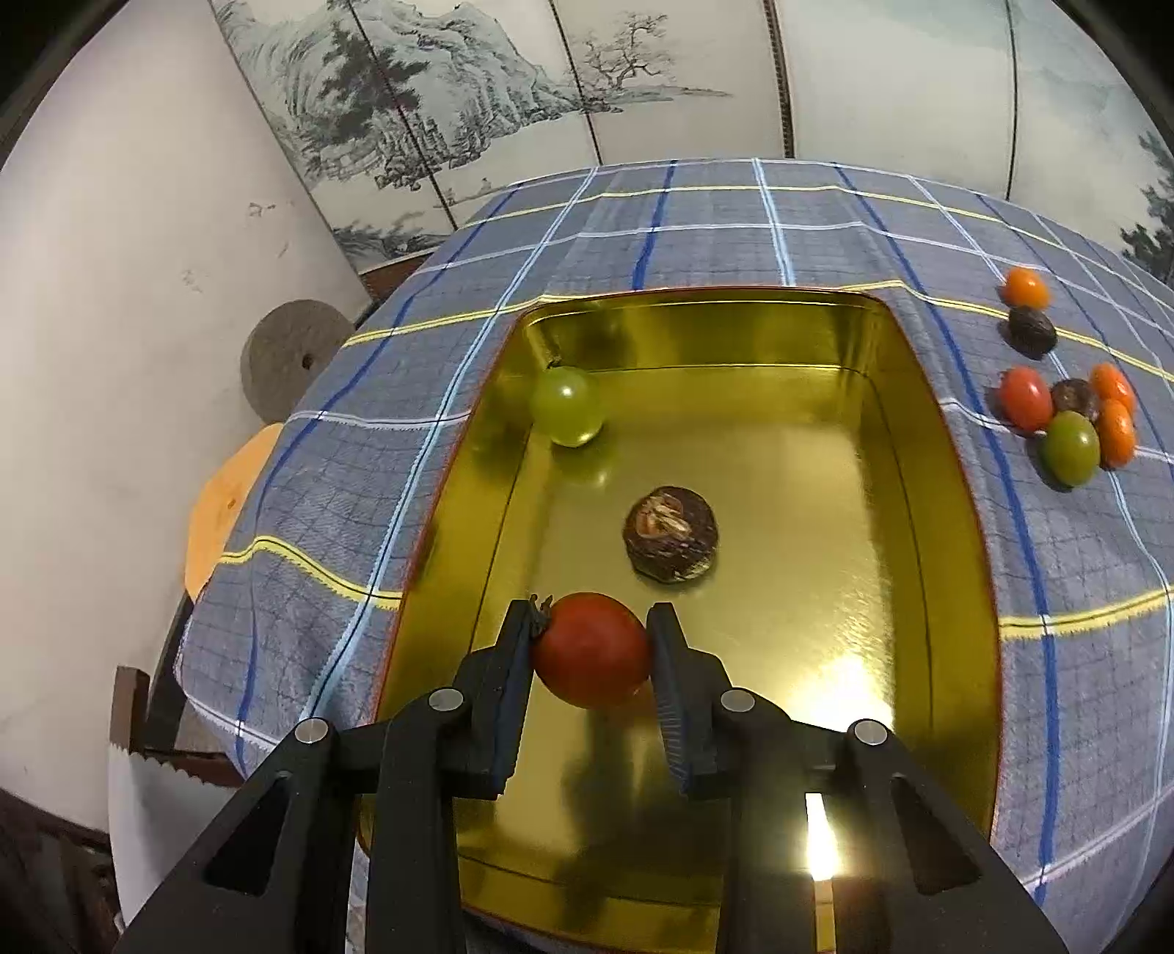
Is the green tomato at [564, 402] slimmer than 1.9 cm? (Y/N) N
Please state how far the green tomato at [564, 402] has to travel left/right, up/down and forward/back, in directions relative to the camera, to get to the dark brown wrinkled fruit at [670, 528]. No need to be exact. 4 cm right / 5 cm down / 4 cm back
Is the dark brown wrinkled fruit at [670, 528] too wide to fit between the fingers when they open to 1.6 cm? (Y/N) Y
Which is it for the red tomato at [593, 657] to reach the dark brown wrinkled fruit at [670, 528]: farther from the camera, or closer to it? Farther
